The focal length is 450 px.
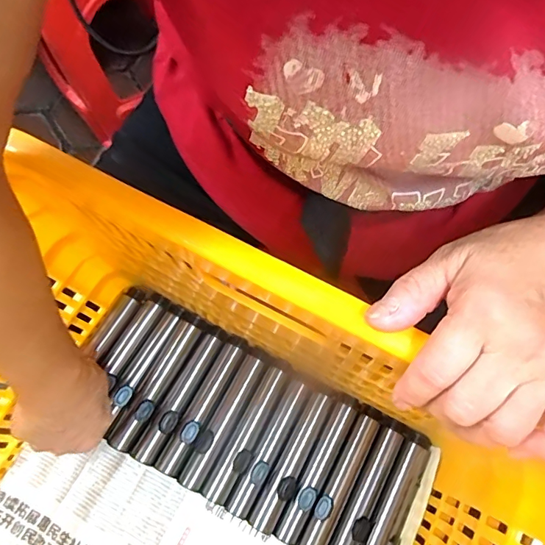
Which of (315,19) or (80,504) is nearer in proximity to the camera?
(315,19)

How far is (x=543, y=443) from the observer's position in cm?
19.7

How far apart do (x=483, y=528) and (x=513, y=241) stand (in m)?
0.206

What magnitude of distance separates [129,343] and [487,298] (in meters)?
0.394

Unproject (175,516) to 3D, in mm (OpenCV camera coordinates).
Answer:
(-96, 243, 450)

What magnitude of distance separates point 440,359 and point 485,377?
0.070 feet

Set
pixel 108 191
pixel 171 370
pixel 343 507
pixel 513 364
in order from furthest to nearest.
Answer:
1. pixel 171 370
2. pixel 343 507
3. pixel 108 191
4. pixel 513 364

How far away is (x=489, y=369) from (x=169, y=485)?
1.221ft

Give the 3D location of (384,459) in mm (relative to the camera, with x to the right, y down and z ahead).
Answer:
(112, 187, 442)

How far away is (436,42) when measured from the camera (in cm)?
14.4

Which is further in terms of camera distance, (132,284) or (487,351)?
(132,284)

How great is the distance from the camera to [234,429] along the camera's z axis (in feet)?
1.504

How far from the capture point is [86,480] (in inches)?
18.37

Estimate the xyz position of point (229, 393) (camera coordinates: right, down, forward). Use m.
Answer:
(-0.044, 0.126, 0.472)

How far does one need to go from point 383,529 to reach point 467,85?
0.412m

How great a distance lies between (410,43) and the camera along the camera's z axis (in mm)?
145

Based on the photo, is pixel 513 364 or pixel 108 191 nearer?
pixel 513 364

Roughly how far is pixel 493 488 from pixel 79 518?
15.19 inches

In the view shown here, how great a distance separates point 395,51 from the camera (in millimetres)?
147

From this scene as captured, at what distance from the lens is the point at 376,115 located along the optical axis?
163 millimetres

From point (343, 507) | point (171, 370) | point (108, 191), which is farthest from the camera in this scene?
point (171, 370)

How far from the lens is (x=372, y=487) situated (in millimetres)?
433

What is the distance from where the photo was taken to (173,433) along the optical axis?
1.497 ft
